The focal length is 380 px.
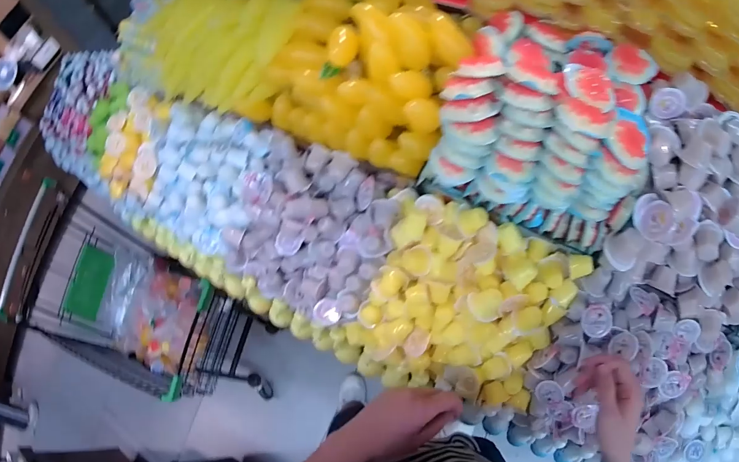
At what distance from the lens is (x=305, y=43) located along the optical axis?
0.532 meters

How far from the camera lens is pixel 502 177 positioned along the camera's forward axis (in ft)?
1.452

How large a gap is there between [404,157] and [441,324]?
259 millimetres

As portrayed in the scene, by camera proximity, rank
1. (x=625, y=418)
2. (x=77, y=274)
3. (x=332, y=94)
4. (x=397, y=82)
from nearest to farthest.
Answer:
(x=625, y=418) → (x=397, y=82) → (x=332, y=94) → (x=77, y=274)

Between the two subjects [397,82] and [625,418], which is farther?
[397,82]

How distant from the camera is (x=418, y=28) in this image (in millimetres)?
455

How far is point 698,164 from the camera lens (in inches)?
13.40

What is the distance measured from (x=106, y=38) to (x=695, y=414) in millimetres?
1733

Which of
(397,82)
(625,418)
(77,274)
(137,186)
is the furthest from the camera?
(77,274)

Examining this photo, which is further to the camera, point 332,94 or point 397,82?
point 332,94

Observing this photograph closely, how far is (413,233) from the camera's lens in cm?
57.3

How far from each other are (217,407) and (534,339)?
1454 millimetres

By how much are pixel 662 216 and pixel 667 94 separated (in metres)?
0.169

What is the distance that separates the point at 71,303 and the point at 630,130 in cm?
159.9

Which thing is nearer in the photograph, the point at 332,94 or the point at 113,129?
the point at 332,94

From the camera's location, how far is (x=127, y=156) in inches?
29.76

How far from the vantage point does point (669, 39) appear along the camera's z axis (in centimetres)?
36.3

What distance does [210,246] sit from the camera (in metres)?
0.698

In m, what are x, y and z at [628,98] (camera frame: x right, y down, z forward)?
(0.336, -0.186, 0.392)

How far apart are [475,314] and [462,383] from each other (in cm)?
13.4

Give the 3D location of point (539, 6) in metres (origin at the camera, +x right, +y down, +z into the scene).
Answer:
(0.237, -0.331, 0.435)

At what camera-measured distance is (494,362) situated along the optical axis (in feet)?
1.755

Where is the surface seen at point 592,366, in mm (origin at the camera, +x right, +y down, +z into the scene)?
(264, 156, 370)
